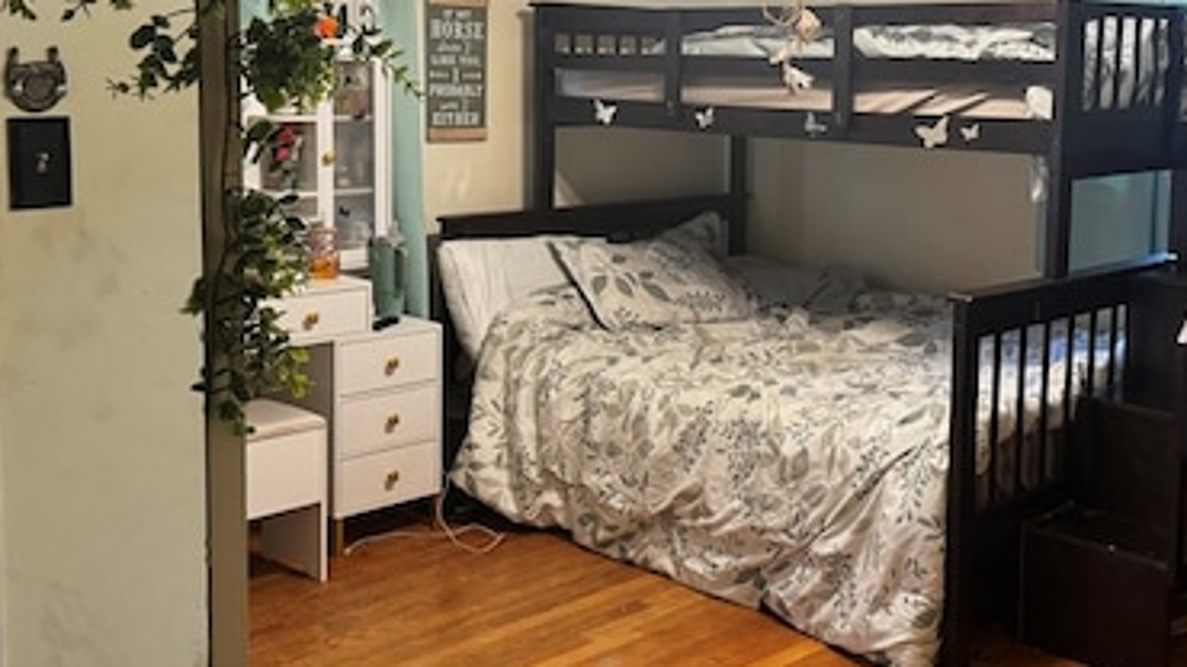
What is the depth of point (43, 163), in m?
1.49
